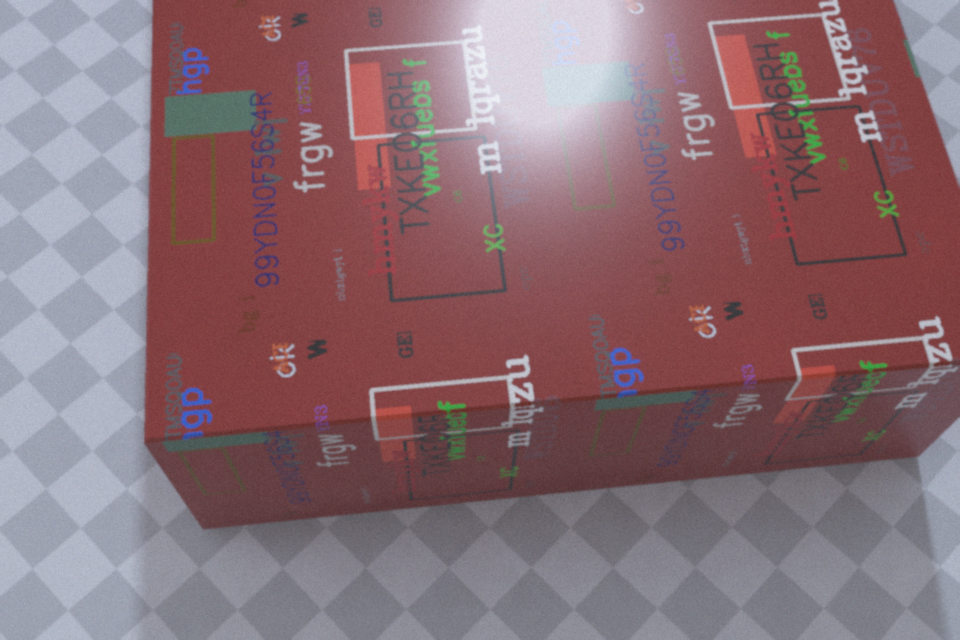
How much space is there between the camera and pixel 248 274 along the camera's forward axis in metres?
0.268

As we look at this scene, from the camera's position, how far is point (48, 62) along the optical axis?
0.378m

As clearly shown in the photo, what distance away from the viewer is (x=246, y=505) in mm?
295

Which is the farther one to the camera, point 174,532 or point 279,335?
point 174,532

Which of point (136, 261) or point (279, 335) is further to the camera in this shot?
point (136, 261)

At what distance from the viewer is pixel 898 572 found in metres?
0.307

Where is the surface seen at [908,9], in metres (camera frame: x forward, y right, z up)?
(0.394, 0.146, 0.106)

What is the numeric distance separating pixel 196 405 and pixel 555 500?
107mm

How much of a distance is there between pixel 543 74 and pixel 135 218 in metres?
0.137

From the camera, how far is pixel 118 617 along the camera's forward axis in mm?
298

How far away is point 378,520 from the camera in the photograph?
31.1 centimetres

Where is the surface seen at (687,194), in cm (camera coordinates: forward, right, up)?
(28.0, 5.0, 3.0)

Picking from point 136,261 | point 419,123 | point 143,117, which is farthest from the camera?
point 143,117

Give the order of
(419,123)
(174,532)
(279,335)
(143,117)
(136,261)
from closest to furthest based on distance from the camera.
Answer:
1. (279,335)
2. (419,123)
3. (174,532)
4. (136,261)
5. (143,117)

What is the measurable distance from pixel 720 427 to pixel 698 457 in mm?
21

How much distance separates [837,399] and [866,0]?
0.365 feet

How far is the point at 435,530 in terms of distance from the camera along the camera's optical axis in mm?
310

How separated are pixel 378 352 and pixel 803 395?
0.099 m

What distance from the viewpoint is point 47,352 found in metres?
0.331

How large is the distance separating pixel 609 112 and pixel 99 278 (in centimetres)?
15.9

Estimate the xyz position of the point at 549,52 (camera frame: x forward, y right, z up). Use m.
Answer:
(0.299, 0.018, 0.069)

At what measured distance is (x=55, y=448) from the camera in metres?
0.318
